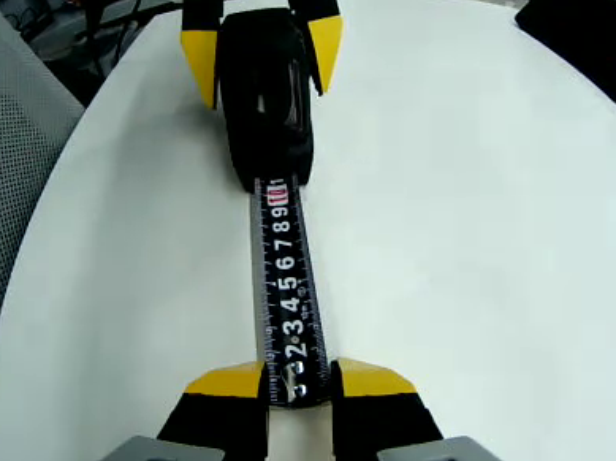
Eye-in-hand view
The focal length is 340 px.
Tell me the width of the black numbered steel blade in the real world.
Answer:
Somewhere near 2.3 cm.
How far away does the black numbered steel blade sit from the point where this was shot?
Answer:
I'd estimate 13.4 cm.
